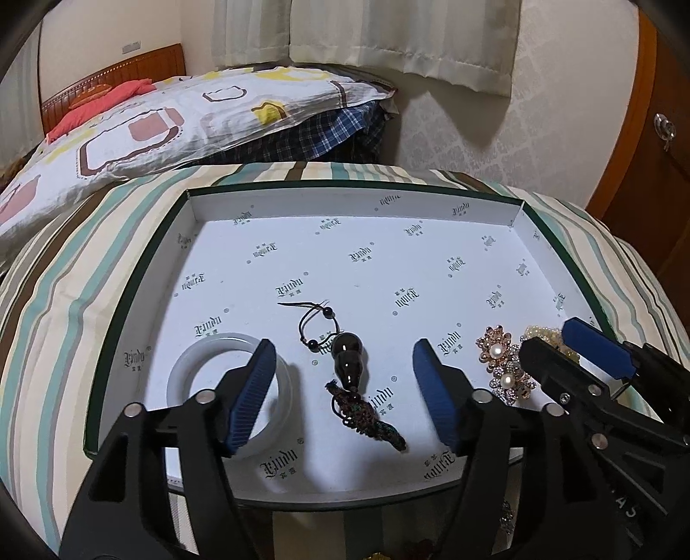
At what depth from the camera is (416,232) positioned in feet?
0.730

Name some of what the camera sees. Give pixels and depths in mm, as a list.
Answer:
- gourd pendant (347, 360): 128 mm

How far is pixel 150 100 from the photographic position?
1.983ft

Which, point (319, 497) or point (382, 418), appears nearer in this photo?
point (319, 497)

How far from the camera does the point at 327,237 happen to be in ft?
0.687

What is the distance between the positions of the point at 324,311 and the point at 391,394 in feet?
0.206

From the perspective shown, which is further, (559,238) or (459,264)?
(559,238)

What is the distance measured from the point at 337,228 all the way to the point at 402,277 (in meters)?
0.069

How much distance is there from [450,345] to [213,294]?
15.8cm

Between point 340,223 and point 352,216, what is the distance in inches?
0.60

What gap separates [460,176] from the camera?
353 mm

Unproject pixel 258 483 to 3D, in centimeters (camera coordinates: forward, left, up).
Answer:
(9.2, 4.1, -9.7)

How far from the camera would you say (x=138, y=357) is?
11.9cm

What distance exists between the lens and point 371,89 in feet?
2.257

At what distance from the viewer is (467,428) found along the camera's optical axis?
64 millimetres

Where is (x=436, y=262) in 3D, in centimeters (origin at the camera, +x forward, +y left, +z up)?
(19.9, -7.1, 1.2)

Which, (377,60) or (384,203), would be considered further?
(377,60)

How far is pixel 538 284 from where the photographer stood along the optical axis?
0.636ft
